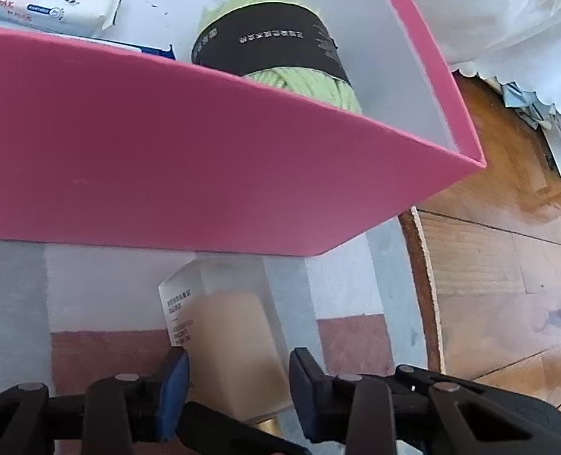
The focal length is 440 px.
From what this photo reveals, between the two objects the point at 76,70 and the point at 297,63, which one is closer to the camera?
the point at 76,70

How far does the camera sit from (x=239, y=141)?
0.12 metres

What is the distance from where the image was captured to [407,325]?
0.891 ft

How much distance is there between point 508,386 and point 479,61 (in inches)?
15.26

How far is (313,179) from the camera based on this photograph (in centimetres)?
14.9

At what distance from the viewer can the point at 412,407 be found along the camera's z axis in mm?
94

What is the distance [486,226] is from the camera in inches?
16.31

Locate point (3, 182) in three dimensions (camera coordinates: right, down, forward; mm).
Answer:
(-80, -14, 111)

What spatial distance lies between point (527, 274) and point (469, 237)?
0.434 feet

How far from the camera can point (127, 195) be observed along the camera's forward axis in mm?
135

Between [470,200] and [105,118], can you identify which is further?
[470,200]

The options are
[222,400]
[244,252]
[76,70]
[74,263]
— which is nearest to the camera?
[76,70]

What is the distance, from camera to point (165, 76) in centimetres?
8.7

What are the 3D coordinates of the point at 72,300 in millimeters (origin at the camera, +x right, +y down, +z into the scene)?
(-81, 28, 158)

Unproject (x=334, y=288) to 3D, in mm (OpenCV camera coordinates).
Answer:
(30, 34, 244)

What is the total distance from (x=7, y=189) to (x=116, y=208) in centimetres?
3.9

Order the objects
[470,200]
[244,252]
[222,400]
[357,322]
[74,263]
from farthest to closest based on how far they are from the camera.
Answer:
[470,200], [357,322], [244,252], [74,263], [222,400]

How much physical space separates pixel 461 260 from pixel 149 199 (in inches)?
11.51

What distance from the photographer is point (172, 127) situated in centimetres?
10.6

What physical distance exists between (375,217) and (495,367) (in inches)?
9.19

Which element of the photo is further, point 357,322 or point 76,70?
point 357,322

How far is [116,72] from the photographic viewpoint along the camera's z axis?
8.3cm
